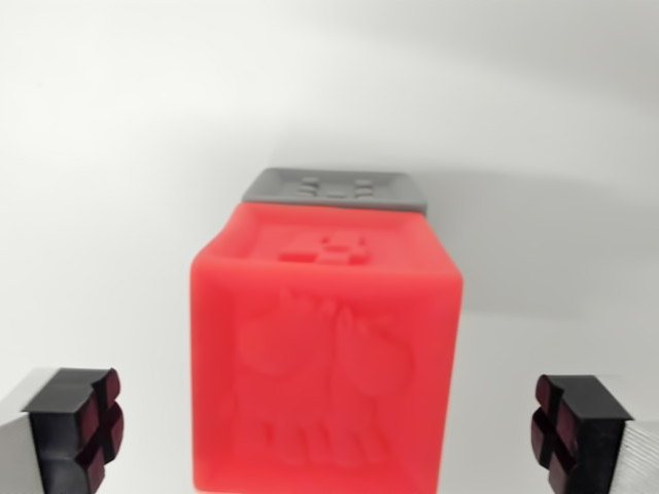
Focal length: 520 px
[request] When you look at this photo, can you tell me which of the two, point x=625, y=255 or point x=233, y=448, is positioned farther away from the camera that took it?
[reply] Farther: point x=625, y=255
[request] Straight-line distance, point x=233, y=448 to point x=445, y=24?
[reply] It comes to 15.5 cm.
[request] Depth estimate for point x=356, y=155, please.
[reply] That's 19.9 cm.
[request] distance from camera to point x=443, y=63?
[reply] Maybe 19.0 cm.
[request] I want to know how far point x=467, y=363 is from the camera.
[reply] Depth: 22.4 cm.
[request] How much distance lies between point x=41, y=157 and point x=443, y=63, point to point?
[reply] They're about 15.5 cm apart.
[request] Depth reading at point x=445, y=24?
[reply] Depth: 18.6 cm.
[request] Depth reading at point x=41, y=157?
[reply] Estimated at 20.1 cm.
